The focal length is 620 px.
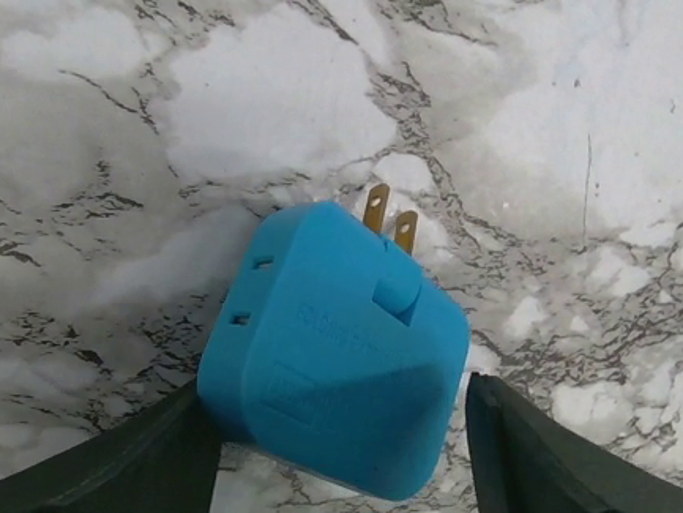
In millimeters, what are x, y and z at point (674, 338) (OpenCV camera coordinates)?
(123, 30, 220)

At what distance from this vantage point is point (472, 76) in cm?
17.5

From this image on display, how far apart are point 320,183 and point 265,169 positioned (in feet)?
0.048

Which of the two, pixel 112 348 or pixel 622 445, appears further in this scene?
pixel 622 445

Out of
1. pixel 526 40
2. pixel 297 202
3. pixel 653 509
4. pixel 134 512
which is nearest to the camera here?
pixel 653 509

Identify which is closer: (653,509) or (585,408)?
(653,509)

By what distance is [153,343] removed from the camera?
0.147 metres

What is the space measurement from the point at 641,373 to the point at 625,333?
18mm

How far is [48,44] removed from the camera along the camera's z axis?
0.134 m

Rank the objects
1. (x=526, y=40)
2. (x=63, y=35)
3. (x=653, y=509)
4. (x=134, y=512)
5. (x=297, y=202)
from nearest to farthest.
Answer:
1. (x=653, y=509)
2. (x=134, y=512)
3. (x=63, y=35)
4. (x=297, y=202)
5. (x=526, y=40)

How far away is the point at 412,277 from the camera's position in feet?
0.500

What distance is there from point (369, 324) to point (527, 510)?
0.058 m

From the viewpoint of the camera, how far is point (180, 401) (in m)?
0.123

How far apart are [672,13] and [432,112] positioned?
0.326 feet

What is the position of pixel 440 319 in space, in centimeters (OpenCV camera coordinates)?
(2.6, 1.6, 15.7)

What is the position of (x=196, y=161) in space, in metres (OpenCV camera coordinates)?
(-0.033, -0.022, 0.148)

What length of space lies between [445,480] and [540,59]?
0.130 m

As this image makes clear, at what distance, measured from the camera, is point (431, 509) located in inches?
7.20

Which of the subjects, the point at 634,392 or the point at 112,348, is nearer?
the point at 112,348

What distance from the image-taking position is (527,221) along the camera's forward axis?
18.8cm

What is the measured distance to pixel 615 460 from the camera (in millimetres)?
89

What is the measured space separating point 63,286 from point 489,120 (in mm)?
120

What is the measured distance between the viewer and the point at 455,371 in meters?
0.158
